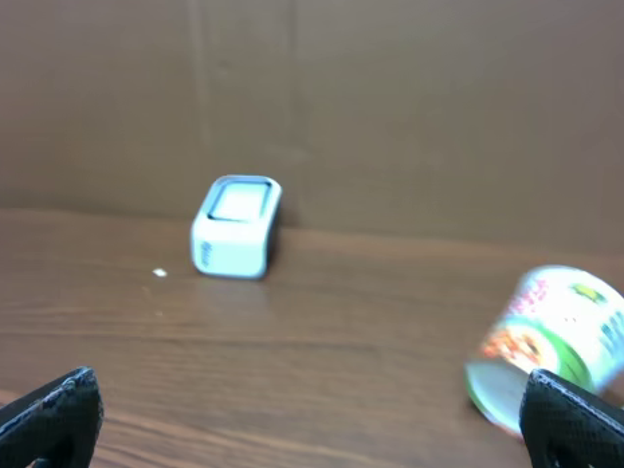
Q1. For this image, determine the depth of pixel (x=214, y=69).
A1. 601 mm.

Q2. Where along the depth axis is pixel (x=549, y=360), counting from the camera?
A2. 283 mm.

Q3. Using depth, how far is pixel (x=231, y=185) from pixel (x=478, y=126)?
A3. 325 mm.

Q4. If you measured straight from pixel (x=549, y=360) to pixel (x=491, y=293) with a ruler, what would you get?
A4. 209 mm.

